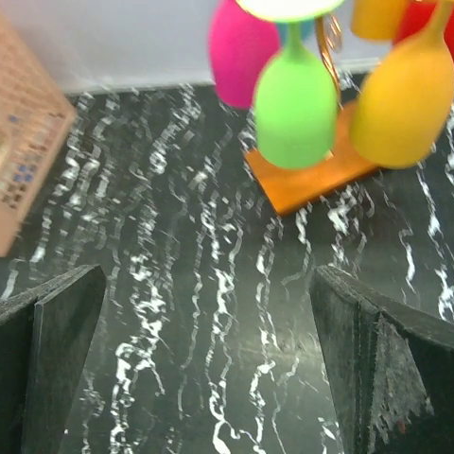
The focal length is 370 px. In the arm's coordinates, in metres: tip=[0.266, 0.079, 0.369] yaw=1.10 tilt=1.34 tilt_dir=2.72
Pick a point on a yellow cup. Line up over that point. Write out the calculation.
Yellow cup: at (375, 19)
Where the gripper would land: (277, 366)
Offset right in the picture ≈ 0.151 m
Offset up in the picture ≈ 0.332 m
Picture right, in the arm's axes = (cos(yaw), sin(yaw)) = (cos(1.10), sin(1.10)) = (0.454, 0.891)
Picture up, in the arm's axes = (-sin(yaw), cos(yaw)) = (-0.891, 0.454)
Move = offset right * picture right + offset up * picture up = 0.151 * (0.454, 0.891) + 0.332 * (-0.891, 0.454) = (-0.227, 0.285) m
Target = tip + move = (0.266, 0.079) + (-0.227, 0.285) = (0.039, 0.364) m
Length of the move = sqrt((-0.227)^2 + 0.285^2) = 0.364 m
Already lined up (within 0.02 m)? 0.364 >= 0.02, so no
